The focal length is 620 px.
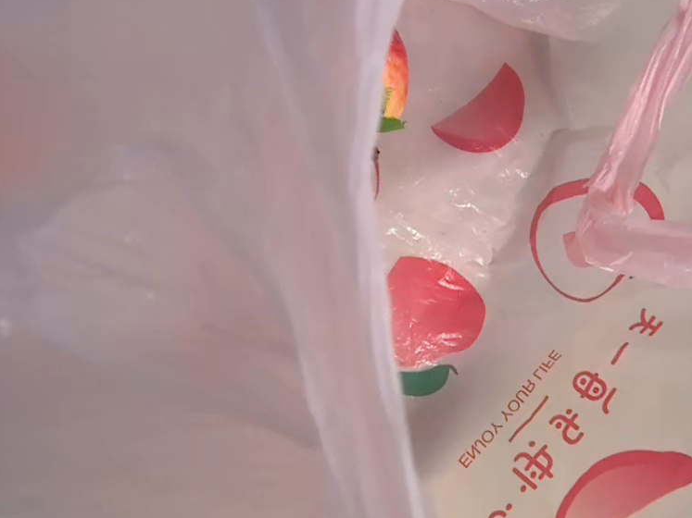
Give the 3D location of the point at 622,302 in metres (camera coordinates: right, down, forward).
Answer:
(0.124, 0.019, 0.257)

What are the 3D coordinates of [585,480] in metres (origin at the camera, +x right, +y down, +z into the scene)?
(0.093, 0.081, 0.224)

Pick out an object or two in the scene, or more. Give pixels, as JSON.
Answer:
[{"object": "handle", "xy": [675, 83]}]

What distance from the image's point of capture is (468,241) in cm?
30.4

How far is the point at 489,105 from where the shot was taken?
1.006 ft

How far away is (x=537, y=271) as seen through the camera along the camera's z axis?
29.1cm

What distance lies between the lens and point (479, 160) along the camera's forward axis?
307mm

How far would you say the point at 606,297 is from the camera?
26.5cm

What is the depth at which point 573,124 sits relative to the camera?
1.005 ft

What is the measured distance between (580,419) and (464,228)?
0.11 m

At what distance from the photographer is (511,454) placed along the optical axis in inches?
9.86

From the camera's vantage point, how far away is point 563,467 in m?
0.23
